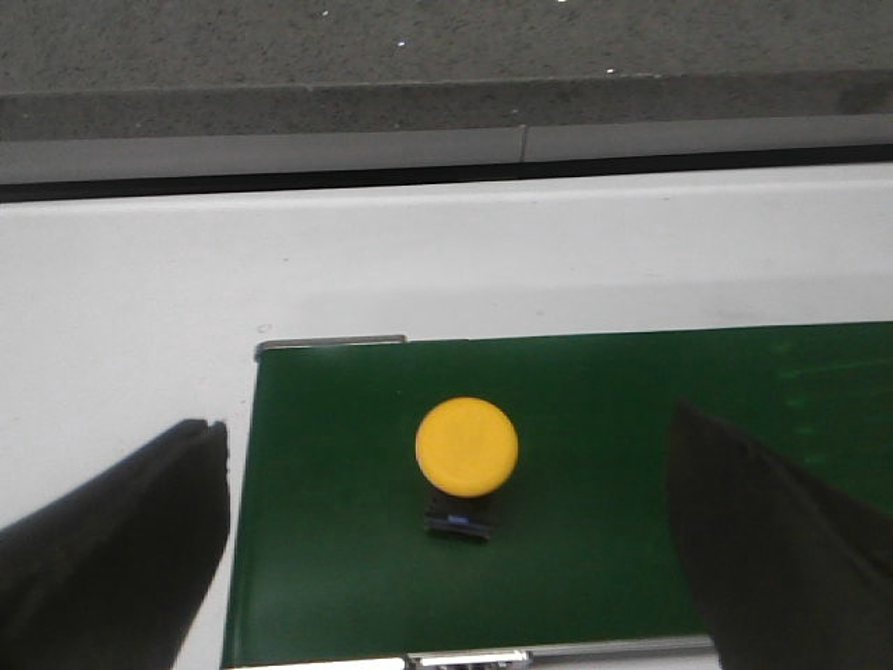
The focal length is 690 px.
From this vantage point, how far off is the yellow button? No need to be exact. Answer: About 268 millimetres.
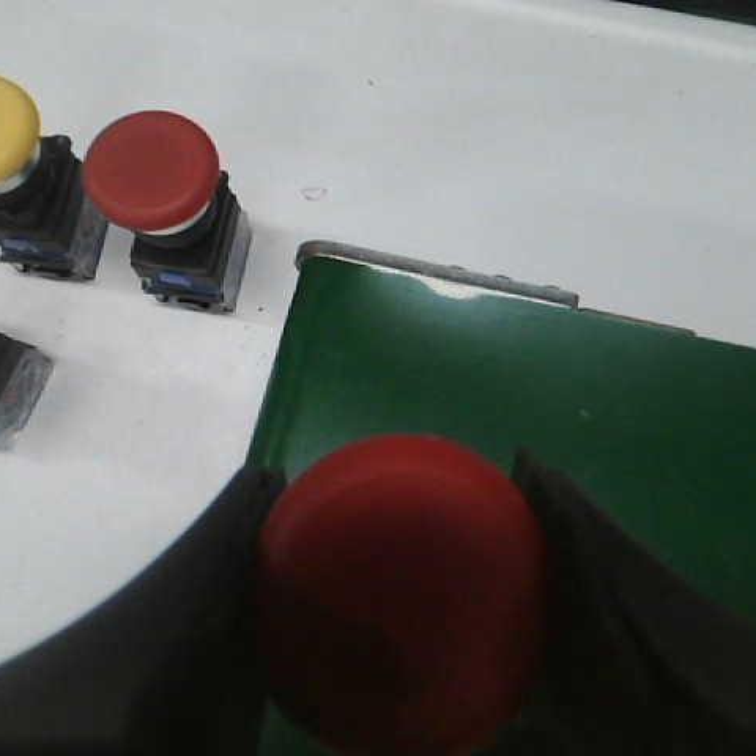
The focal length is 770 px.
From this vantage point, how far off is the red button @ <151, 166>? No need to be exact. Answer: About 224 millimetres.
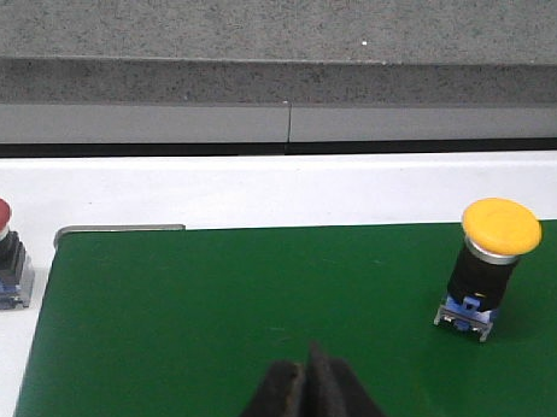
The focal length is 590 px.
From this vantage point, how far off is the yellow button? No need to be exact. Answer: About 291 millimetres.
